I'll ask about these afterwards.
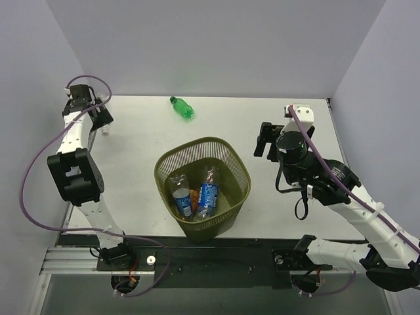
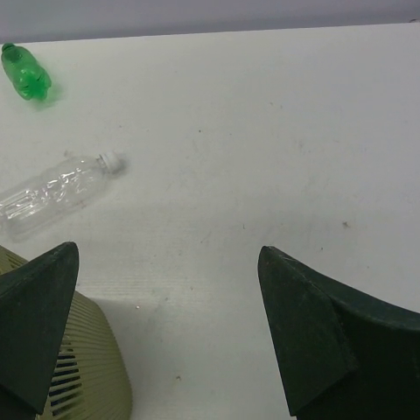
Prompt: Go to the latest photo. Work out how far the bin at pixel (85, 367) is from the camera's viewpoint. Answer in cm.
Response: roughly 28.8 cm

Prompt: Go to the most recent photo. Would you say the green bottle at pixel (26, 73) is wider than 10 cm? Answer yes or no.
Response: no

